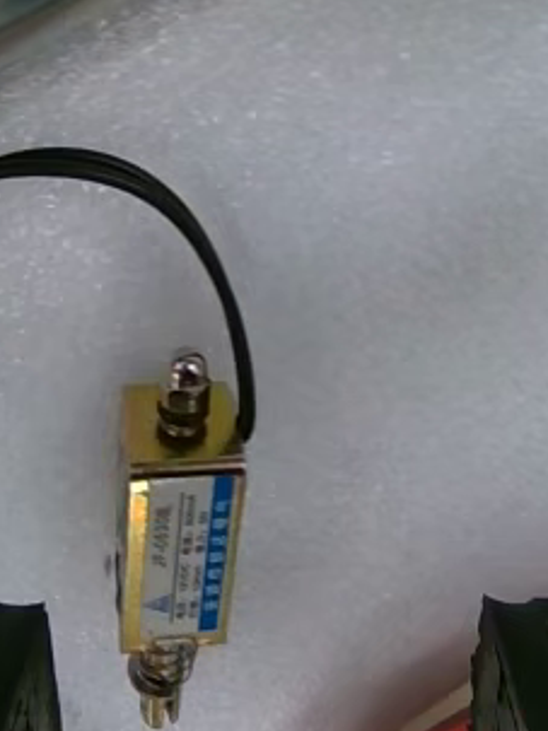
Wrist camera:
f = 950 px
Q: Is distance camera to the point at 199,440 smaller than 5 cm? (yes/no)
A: no
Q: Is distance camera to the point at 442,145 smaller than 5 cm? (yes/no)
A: no
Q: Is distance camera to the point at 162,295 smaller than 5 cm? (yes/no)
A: no
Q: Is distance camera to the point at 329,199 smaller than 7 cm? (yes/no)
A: no
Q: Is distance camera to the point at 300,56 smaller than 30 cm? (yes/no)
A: yes
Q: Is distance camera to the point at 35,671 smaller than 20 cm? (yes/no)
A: yes
